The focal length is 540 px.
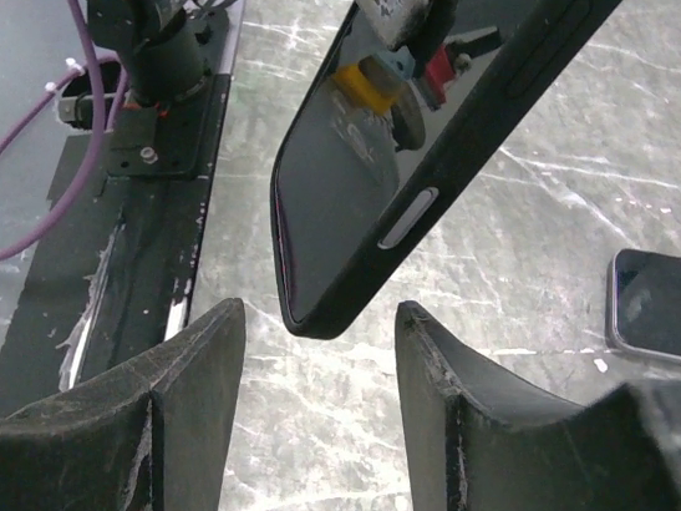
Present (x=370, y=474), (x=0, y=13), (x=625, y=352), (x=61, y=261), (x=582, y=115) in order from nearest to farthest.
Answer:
(x=370, y=474) → (x=625, y=352) → (x=61, y=261) → (x=582, y=115) → (x=0, y=13)

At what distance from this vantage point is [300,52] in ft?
1.57

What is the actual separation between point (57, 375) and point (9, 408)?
0.03 metres

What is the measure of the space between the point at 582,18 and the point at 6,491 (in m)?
0.11

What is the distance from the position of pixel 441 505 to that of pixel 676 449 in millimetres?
58

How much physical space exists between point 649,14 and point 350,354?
409 mm

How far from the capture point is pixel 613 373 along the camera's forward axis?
0.32 m

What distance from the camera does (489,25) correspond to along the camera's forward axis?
0.11 metres

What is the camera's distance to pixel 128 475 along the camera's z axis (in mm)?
69

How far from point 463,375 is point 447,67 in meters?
0.07

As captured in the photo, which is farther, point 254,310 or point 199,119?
point 199,119

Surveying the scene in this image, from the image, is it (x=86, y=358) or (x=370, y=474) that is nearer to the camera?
(x=370, y=474)

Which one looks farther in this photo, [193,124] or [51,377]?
[193,124]

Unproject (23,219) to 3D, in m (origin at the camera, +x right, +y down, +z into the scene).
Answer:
(-0.238, -0.027, 0.402)

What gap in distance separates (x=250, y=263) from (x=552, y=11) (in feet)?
0.97

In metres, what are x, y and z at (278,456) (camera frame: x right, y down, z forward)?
(-0.035, 0.113, 0.305)

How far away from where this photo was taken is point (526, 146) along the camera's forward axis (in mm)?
406

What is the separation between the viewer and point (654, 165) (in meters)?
0.39

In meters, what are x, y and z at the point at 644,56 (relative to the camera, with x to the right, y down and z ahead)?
(0.255, -0.166, 0.446)

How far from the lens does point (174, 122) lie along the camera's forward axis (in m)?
0.43

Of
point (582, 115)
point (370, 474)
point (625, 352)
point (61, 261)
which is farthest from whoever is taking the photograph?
point (582, 115)

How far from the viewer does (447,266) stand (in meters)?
0.36

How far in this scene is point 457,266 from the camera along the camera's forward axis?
0.36 metres
